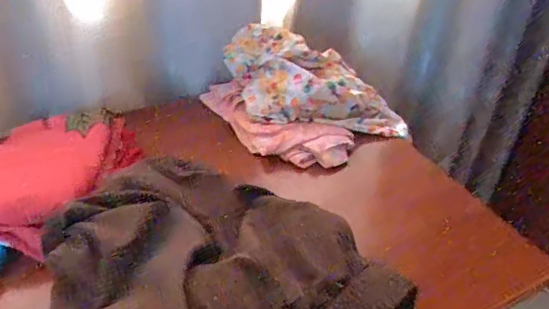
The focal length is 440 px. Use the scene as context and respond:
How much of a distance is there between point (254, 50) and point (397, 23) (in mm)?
391

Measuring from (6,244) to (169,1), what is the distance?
45.1 centimetres

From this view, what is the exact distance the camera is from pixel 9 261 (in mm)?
473

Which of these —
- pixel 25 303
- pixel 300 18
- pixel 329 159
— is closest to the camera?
pixel 25 303

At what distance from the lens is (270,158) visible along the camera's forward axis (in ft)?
2.131

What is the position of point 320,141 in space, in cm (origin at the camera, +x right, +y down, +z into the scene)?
(6.7, -1.8, 64.8)

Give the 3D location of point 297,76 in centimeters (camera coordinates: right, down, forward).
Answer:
(3.4, -11.7, 66.0)

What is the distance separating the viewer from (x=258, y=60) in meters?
0.687

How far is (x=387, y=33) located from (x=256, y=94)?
419mm

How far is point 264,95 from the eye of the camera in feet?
2.256

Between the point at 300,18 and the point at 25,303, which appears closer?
the point at 25,303

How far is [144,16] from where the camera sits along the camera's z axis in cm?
73.9

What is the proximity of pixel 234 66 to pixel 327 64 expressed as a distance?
14.9 cm

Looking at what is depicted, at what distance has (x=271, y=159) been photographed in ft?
2.131

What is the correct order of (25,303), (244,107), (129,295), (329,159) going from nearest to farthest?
(129,295) → (25,303) → (329,159) → (244,107)

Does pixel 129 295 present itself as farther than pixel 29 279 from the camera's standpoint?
No

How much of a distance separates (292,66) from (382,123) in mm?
175

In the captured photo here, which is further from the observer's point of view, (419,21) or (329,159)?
(419,21)

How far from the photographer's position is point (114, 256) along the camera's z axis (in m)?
0.394

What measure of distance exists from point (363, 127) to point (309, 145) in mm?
105

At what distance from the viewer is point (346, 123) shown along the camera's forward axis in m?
0.694

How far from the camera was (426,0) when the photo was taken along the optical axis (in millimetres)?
869

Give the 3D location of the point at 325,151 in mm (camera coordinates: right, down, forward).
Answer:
(73, -4, 638)
